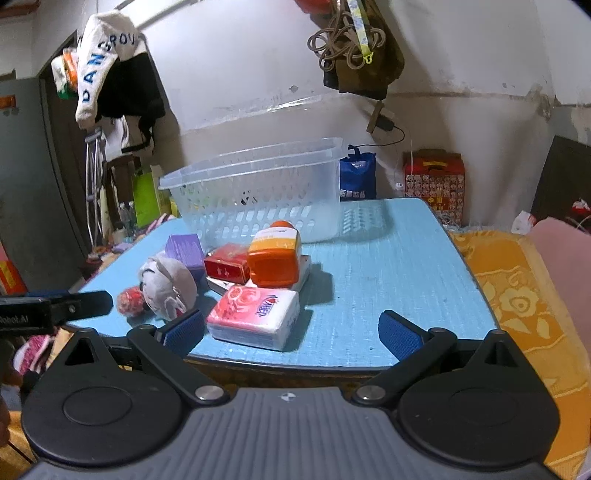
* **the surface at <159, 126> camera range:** 1211 millimetres
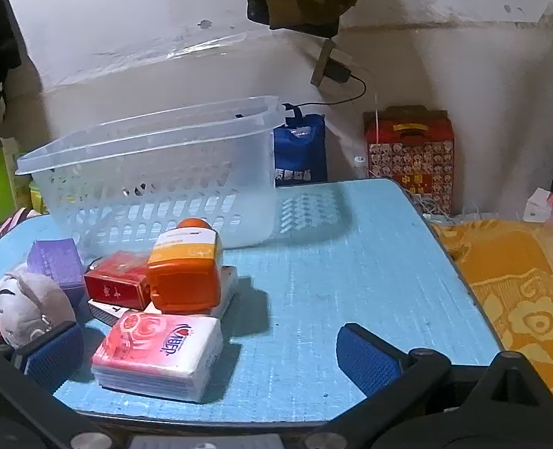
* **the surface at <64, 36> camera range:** 1054 millimetres
